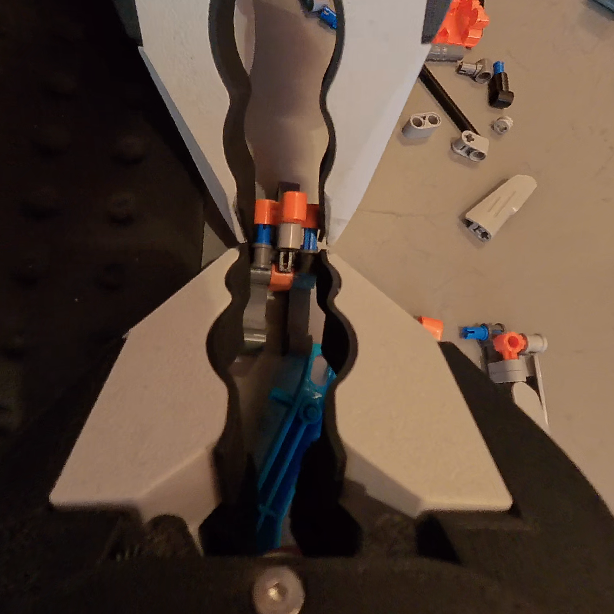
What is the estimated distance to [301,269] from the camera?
0.144 m

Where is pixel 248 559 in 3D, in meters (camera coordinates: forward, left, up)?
(0.053, 0.007, -0.030)

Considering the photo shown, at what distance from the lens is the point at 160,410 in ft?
0.248

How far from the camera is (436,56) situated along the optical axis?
20.8 centimetres

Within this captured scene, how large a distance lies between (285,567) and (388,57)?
0.106m

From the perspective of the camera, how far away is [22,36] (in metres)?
0.141

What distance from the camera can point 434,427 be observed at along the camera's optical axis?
0.076m

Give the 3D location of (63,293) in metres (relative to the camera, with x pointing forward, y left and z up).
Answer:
(0.126, 0.073, 0.004)

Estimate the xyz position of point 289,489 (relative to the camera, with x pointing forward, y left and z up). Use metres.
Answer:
(0.136, 0.006, -0.056)

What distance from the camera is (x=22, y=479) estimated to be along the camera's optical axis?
0.064 meters

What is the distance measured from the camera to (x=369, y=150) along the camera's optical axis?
11.9cm

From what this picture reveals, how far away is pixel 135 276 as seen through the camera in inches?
5.24

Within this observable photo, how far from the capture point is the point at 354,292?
0.110m
